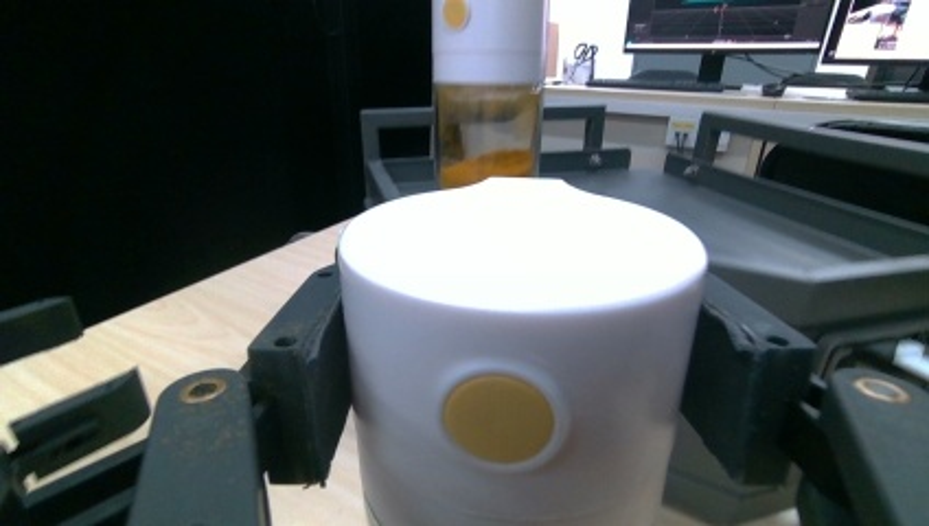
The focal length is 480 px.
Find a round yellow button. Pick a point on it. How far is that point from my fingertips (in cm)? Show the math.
Where the fingertips would meet: at (500, 299), depth ≈ 11.2 cm
Round yellow button: at (498, 415), depth ≈ 6.4 cm
Forward = object depth - fingertip depth = 6.4 - 11.2 = -4.8 cm
Right of the fingertips ≈ -0.4 cm
Down from the fingertips ≈ 1.2 cm
Total distance = sqrt(forward^2 + right^2 + down^2) = sqrt((-4.8)^2 + (-0.4)^2 + 1.2^2) = 5.0 cm
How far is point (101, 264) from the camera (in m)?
1.178
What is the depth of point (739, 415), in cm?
7.3
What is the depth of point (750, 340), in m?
0.072
